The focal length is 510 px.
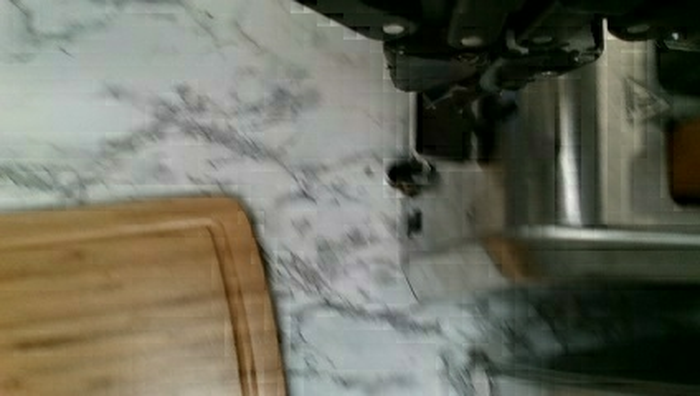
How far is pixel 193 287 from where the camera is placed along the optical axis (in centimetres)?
32.4

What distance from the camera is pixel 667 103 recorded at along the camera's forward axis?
207mm

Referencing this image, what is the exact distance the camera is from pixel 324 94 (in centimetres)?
38.6

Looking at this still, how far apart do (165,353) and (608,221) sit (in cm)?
25.8

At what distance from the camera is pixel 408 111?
1.290ft

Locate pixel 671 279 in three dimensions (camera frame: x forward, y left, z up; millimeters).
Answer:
(199, -122, -34)

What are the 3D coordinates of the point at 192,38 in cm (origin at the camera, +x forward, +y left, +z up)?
(38.2, 12.4, 11.5)

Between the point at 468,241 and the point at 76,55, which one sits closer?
the point at 468,241

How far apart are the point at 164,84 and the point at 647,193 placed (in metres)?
0.315

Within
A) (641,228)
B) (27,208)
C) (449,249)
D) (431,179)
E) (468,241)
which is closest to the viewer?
(641,228)

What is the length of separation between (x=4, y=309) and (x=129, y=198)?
0.097 meters

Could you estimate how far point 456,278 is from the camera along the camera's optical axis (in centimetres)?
26.0

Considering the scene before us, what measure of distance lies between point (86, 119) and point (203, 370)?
0.626 ft

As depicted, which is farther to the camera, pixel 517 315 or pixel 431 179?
pixel 517 315

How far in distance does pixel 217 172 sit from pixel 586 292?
28.8 cm

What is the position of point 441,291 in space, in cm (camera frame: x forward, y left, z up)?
(28.7, -4.7, -5.5)

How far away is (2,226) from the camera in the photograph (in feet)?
1.032

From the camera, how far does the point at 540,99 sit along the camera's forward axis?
0.212 metres

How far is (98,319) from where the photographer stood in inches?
12.25

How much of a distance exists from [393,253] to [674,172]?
20.0 cm

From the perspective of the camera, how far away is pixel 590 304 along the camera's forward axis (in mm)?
385

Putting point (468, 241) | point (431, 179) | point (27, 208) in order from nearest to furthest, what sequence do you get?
point (468, 241) → point (431, 179) → point (27, 208)

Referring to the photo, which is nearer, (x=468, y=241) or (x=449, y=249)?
(x=468, y=241)
